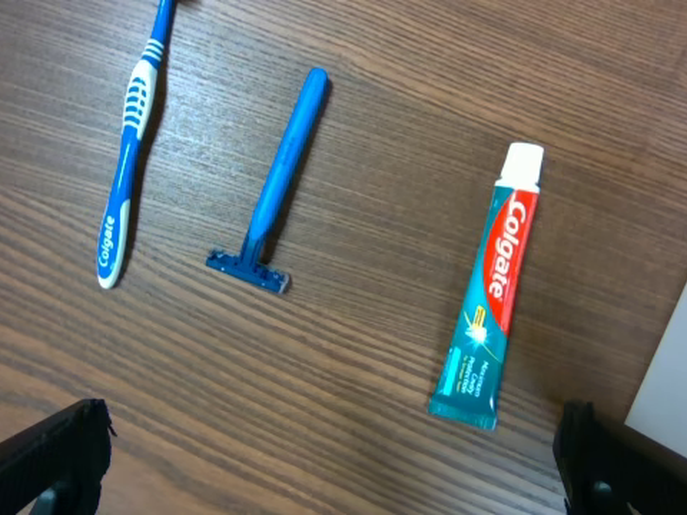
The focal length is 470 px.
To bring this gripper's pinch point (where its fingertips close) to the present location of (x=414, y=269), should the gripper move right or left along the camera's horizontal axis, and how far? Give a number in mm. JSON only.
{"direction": "right", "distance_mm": 39}

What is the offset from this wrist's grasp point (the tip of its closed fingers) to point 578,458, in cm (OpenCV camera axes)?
(4.7, 0.4, -0.7)

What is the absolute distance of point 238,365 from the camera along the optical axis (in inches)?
9.75

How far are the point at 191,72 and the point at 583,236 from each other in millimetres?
220

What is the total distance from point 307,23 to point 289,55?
0.018 m

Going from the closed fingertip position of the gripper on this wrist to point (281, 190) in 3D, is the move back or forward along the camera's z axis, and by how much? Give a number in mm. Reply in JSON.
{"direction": "forward", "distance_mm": 134}

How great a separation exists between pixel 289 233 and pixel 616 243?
170mm

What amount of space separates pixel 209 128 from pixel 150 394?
146mm

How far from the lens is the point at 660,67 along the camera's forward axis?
23.8cm

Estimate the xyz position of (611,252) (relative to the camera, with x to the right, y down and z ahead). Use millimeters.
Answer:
(140, -3, 243)

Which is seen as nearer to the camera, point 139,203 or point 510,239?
point 510,239

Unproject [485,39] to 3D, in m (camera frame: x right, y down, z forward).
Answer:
(0.072, -0.111, 0.237)

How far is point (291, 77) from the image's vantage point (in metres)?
0.238

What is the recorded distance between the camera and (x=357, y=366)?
9.75 inches

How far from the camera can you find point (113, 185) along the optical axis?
232 millimetres

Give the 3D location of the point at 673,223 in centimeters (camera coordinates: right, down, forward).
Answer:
(17.1, -1.7, 24.2)

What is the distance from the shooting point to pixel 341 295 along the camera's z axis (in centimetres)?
24.5

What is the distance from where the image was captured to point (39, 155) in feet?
0.789

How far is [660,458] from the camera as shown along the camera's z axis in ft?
0.225

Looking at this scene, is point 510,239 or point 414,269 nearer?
point 510,239

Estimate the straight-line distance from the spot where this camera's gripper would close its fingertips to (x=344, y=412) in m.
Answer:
0.162

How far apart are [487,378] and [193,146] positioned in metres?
0.191

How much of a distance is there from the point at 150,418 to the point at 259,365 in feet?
0.220

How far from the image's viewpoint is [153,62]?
0.751 feet
